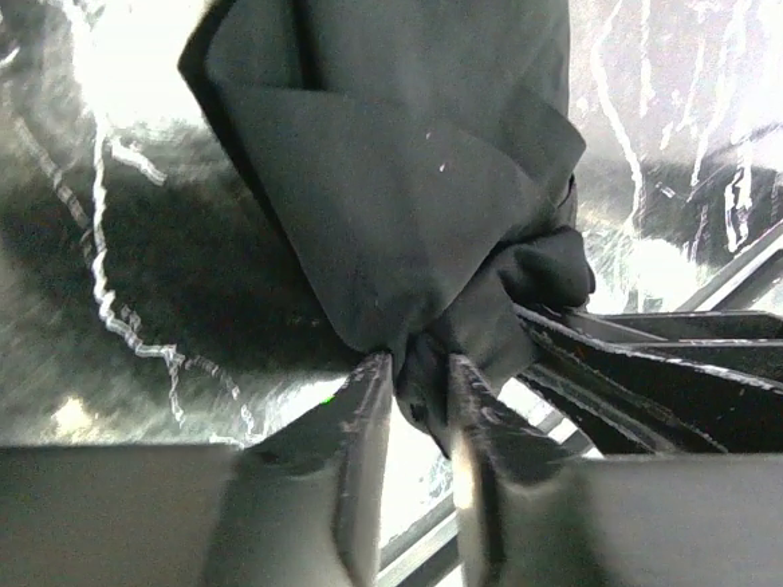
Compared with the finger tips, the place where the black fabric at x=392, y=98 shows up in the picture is higher.
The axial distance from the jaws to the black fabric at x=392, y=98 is 1.2 in.
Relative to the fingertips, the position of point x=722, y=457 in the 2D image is lower.
